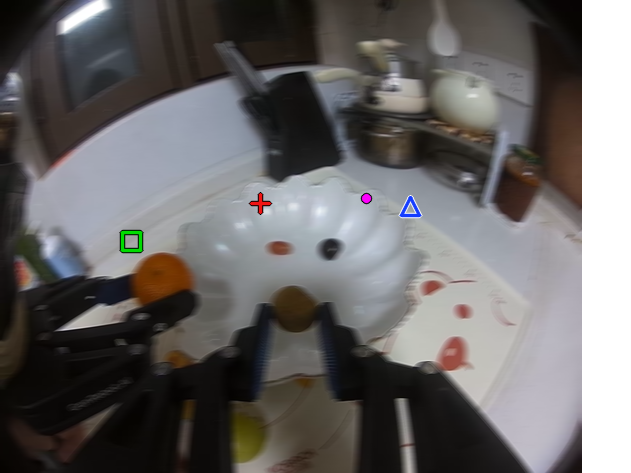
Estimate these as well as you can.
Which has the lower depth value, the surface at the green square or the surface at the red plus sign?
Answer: surface at the red plus sign
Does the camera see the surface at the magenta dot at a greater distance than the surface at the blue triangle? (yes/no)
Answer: no
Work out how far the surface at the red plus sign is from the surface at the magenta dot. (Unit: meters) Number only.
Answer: 0.153
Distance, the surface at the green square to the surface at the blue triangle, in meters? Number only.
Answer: 0.582
